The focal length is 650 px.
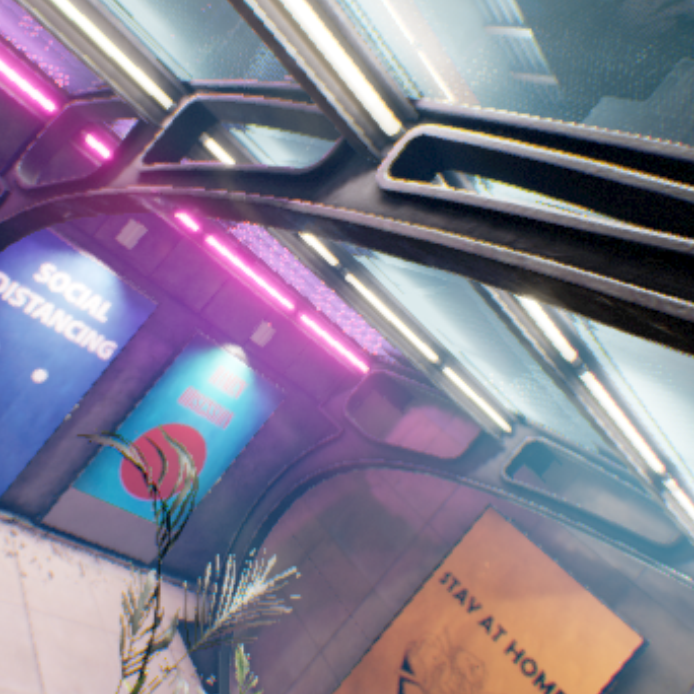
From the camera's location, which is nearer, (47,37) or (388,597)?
(47,37)

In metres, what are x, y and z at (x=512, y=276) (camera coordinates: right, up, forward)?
(0.62, 0.29, 2.64)

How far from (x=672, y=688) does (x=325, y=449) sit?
5917 mm

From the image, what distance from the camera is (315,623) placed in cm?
1257

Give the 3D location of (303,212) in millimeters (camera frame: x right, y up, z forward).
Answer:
(-252, 740, 3459)

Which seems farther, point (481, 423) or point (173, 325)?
point (173, 325)

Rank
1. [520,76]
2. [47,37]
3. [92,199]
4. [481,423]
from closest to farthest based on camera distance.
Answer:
[92,199] < [47,37] < [481,423] < [520,76]

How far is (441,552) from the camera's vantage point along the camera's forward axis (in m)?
11.9

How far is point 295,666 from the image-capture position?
12.4 metres

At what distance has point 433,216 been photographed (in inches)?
118

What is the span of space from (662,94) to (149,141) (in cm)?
1217

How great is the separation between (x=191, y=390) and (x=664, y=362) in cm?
790

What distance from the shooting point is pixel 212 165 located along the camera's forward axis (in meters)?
4.35

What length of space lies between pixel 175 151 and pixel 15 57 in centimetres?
342

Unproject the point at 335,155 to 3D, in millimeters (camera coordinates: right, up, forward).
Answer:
(-79, 1081, 3568)

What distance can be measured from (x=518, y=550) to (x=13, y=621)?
737 cm

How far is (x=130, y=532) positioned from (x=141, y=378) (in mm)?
3271

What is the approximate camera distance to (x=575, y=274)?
236cm

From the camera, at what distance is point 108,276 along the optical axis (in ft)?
32.0

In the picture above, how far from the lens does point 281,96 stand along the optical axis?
4.39m

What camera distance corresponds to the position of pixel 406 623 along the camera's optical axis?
10.7 m

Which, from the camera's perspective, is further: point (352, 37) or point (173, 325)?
point (173, 325)

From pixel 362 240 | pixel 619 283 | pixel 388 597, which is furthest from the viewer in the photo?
pixel 388 597
